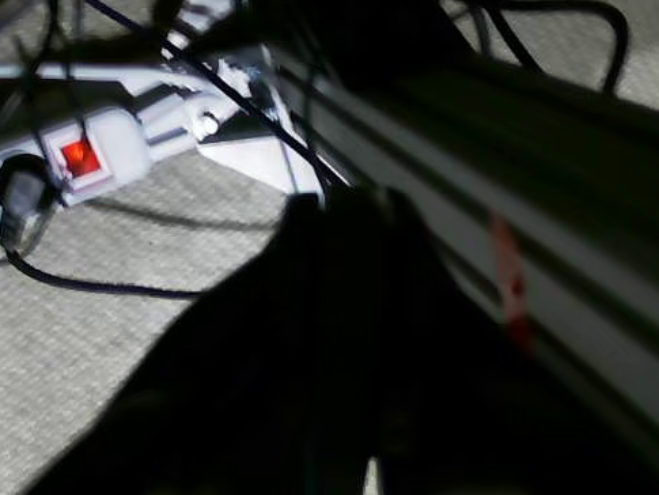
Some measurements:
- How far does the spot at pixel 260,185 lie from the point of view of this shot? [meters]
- 0.531 meters, roughly.
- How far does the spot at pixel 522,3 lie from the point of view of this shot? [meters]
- 0.522 meters, roughly.
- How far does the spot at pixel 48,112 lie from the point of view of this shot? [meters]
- 0.425 meters, roughly.
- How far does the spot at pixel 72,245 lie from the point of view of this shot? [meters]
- 0.511 meters, roughly.
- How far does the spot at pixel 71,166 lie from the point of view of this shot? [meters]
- 0.431 meters, roughly.
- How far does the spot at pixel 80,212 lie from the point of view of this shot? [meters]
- 0.502 meters, roughly.
